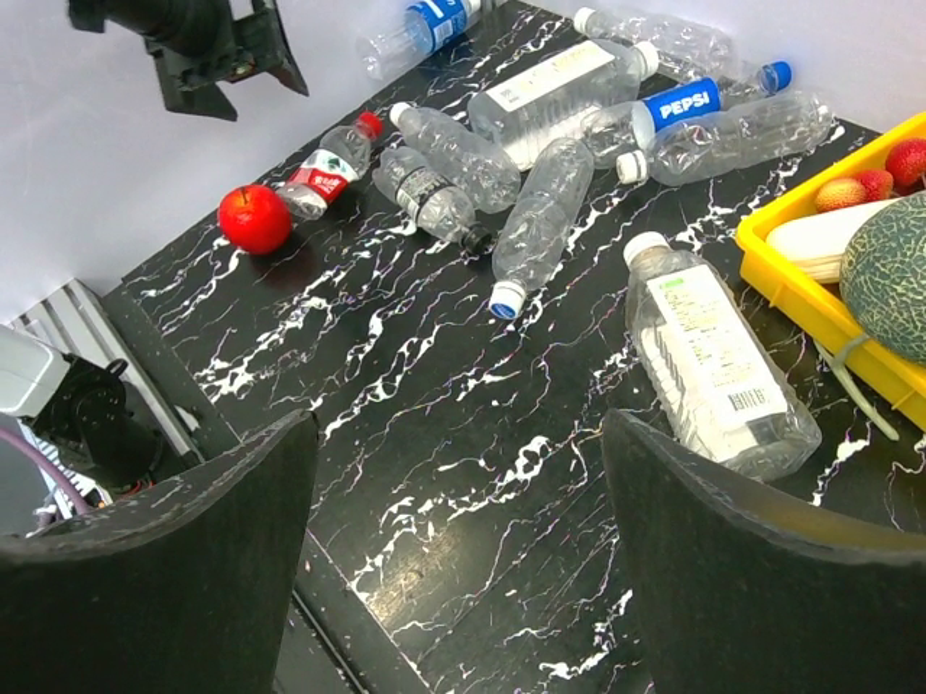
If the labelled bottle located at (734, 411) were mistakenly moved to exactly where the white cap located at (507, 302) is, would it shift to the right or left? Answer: left
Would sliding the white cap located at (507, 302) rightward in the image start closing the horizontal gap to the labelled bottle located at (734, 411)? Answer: yes
